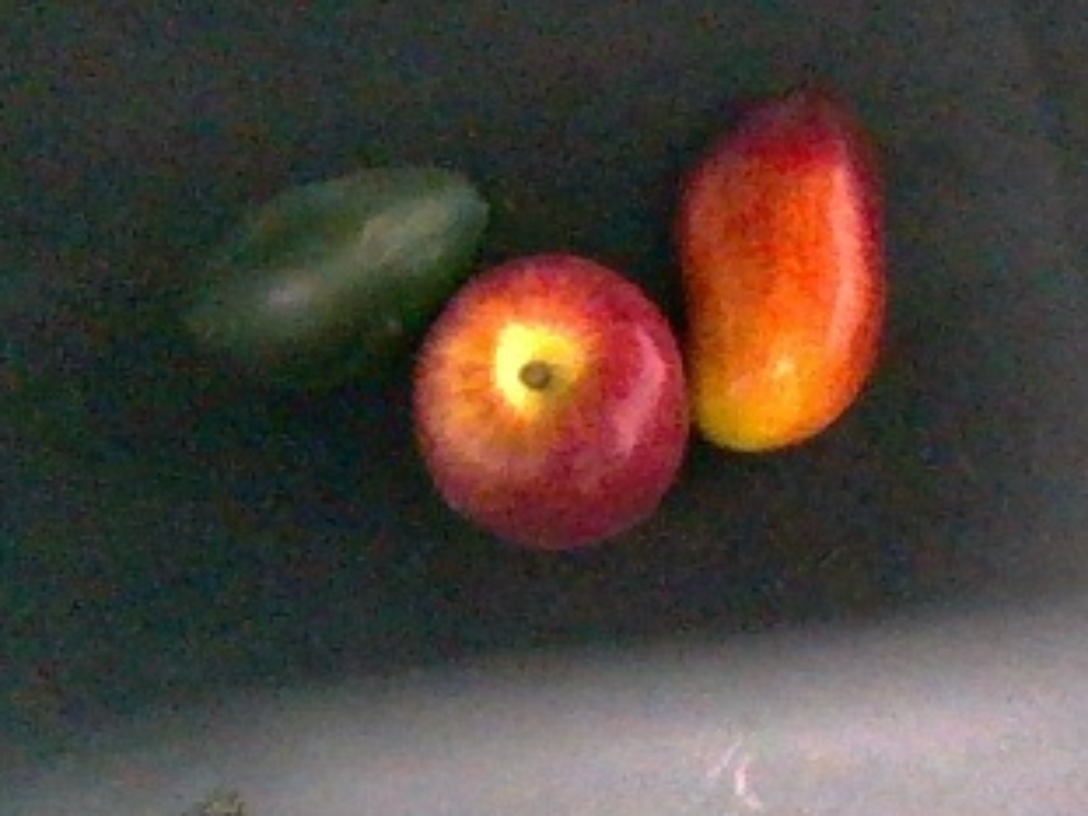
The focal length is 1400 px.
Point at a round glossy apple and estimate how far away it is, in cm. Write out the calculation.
Position in the image: (554, 400)
Opposite edges: (515, 261), (585, 543)
Span in the image = √((585 - 515)² + (543 - 261)²) = 291 px
Physical span ≈ 8.0 cm
Distance from the camera = focal length × physical span / span in the image = 1400 × 8.0 / 291 = 38.5 cm
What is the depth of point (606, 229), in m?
0.44
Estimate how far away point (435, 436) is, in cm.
37.2
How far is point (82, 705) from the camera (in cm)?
38.1
